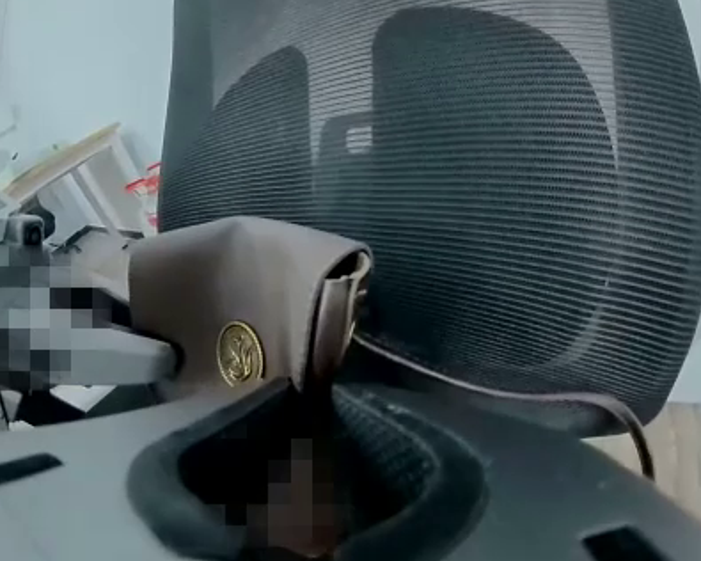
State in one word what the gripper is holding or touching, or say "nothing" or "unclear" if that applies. Unclear
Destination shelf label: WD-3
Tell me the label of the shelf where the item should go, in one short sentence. The item should go to the shelf labelled WD-3.
How far into the scene is the spot at x=78, y=212, counting from the camera? Tell me briefly. Looks like 191.7 cm.
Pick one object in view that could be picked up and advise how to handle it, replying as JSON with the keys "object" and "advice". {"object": "brownish-grey bag", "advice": "Grip the body gently, avoid scratching the gold emblem, and keep the loose strap from snagging on the chair."}
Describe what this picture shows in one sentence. A brownish-grey bag with a round gold emblem and a thin strap sits in front of the black mesh back of a chair, with dark gripper parts in the foreground.
